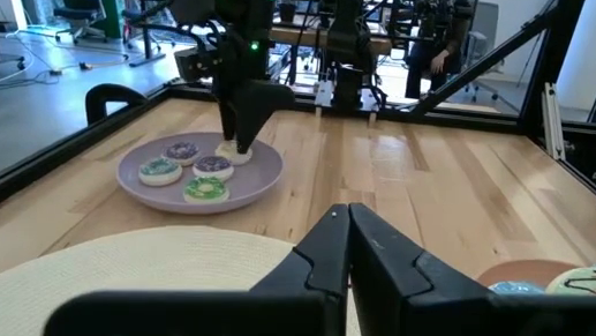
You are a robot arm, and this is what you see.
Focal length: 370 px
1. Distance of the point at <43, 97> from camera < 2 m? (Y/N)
N.
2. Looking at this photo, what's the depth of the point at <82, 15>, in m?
4.608 m.
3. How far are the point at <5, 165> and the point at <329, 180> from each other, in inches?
101.6 in.
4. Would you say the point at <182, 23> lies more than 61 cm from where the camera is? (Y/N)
N.
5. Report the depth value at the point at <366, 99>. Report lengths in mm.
769 mm.
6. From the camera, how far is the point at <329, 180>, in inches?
19.6 in.
